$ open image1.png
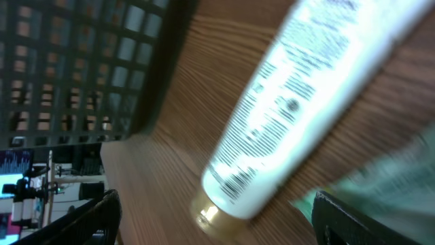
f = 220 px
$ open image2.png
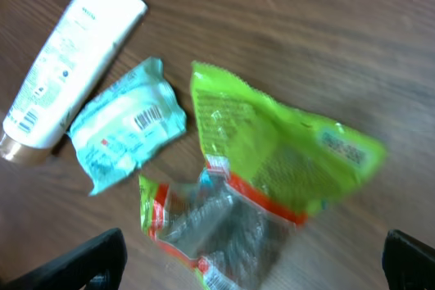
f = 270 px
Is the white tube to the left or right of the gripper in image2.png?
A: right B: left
B

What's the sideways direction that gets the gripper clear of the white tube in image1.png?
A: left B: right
A

